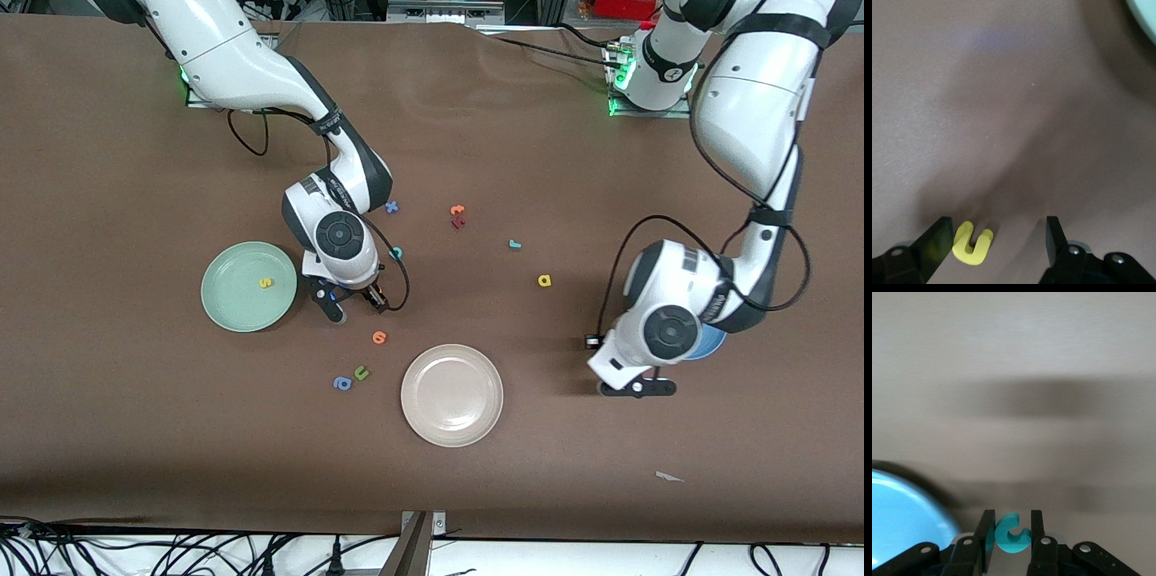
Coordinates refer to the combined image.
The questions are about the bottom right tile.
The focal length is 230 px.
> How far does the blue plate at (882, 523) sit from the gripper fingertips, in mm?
From the end effector fingertips to the blue plate at (882, 523) it is 151 mm.
